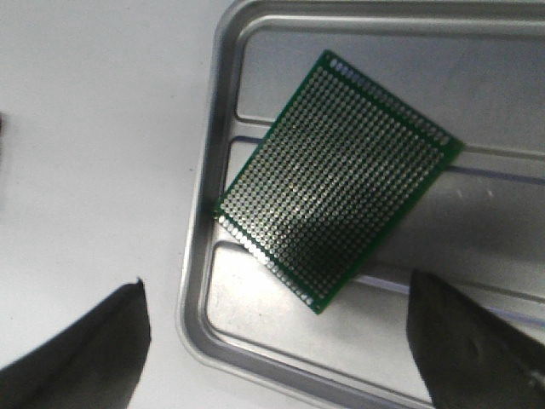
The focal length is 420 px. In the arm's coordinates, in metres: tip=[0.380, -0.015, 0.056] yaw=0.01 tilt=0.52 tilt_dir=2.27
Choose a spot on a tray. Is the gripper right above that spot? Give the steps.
Tray: at (464, 63)
Going straight down, the gripper lands at: (321, 281)
Gap right in the image ≈ 0.052 m
Gap up in the image ≈ 0.075 m
Image right, in the arm's axes = (cos(yaw), sin(yaw)) = (cos(0.01), sin(0.01)) = (1.000, 0.010)
Image up, in the arm's axes = (-sin(yaw), cos(yaw)) = (-0.010, 1.000)
Move = gap right × image right + gap up × image up = 0.052 × (1.000, 0.010) + 0.075 × (-0.010, 1.000) = (0.051, 0.076) m
Target = tip + move = (0.380, -0.015) + (0.051, 0.076) = (0.431, 0.061) m
Distance to move = √(0.051² + 0.076²) = 0.092 m
Lined up (within 0.02 m)? 0.092 ≥ 0.02, so no
